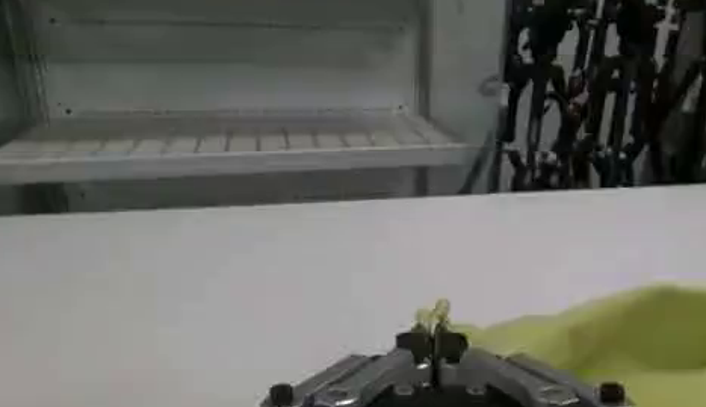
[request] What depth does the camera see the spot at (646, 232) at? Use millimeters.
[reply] Somewhere near 458 mm.
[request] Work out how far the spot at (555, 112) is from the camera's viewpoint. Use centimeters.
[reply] Somewhere near 110.9 cm.
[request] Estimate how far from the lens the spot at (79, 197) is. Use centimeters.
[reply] Depth: 125.1 cm.
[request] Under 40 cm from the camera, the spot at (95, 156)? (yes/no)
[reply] No
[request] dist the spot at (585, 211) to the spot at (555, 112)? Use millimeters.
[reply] About 667 mm.
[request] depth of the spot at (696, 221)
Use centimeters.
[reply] Around 48.8 cm.
